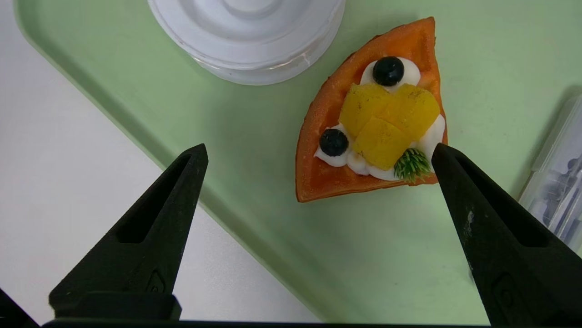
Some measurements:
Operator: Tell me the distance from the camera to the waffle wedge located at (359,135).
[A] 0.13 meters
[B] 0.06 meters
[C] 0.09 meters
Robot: A
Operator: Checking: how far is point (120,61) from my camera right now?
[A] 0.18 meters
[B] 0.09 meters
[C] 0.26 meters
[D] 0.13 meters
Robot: A
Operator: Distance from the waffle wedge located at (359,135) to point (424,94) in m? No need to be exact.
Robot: 0.03 meters
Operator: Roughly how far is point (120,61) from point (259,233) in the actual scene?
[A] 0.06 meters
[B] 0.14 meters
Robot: B
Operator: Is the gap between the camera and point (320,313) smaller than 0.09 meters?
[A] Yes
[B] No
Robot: B
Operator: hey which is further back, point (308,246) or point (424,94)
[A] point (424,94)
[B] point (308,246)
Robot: B
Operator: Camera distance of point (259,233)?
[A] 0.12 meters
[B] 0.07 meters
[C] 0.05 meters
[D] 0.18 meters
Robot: D
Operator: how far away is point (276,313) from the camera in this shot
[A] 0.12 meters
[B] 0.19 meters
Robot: B
